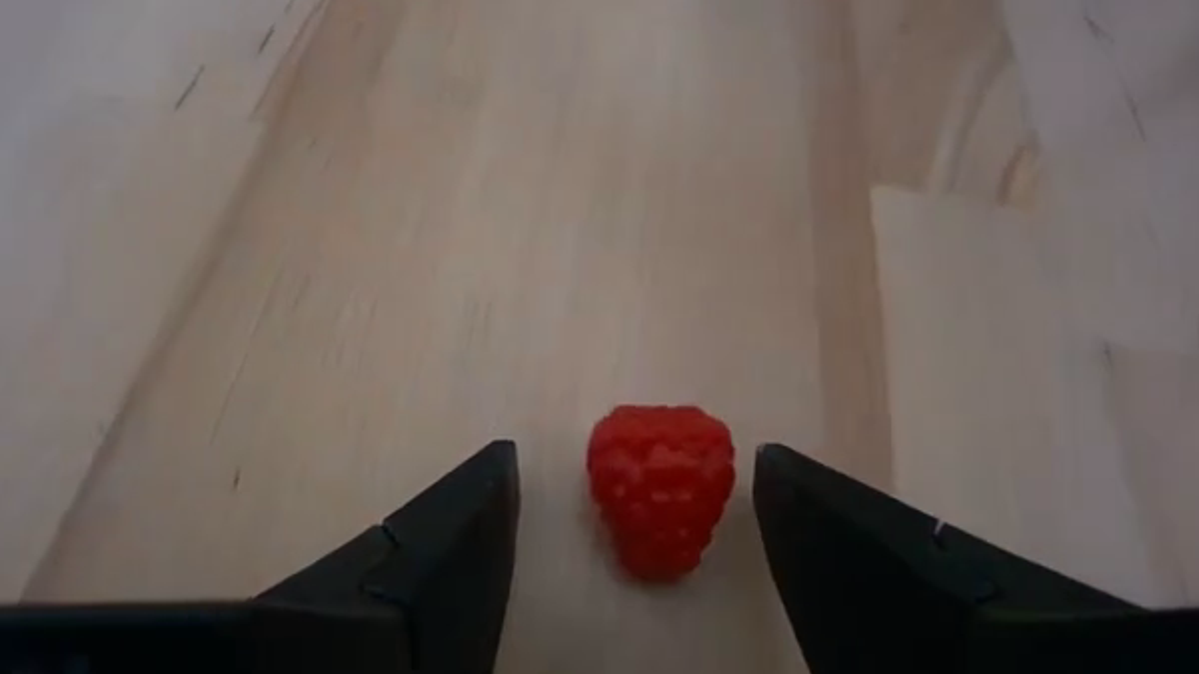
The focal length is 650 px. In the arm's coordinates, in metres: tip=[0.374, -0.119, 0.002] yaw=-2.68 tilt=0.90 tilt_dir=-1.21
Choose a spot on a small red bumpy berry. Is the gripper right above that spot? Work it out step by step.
Small red bumpy berry: at (662, 455)
Spot straight below the gripper: (635, 477)
Offset right in the image: about 0.002 m
Offset up in the image: about -0.001 m
Image right, in the arm's axes = (cos(yaw), sin(yaw)) = (cos(-2.68), sin(-2.68)) = (-0.895, -0.445)
Image up, in the arm's axes = (-sin(yaw), cos(yaw)) = (0.445, -0.895)
Move = offset right * image right + offset up * image up = 0.002 * (-0.895, -0.445) + (-0.001) * (0.445, -0.895) = (-0.002, 0.000) m
Goal = tip + move = (0.374, -0.119) + (-0.002, 0.000) = (0.372, -0.119) m
Distance to move = sqrt((-0.002)^2 + 0.000^2) = 0.002 m
Lined up (within 0.02 m)? 0.002 < 0.02, so yes
